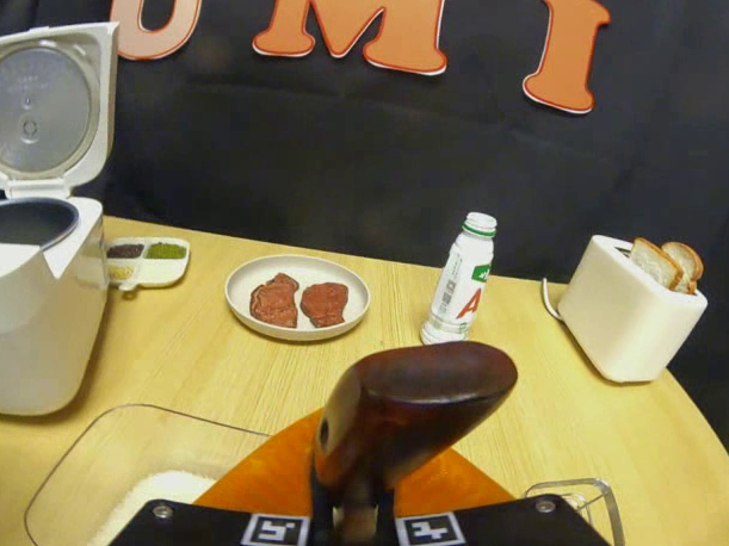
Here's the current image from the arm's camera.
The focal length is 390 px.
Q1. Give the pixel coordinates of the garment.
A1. I can't spot any garment.

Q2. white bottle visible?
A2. Yes.

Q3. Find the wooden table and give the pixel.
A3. (249, 361)

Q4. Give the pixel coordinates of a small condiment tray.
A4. (148, 260)

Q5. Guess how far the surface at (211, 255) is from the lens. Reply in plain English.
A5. Depth: 663 millimetres.

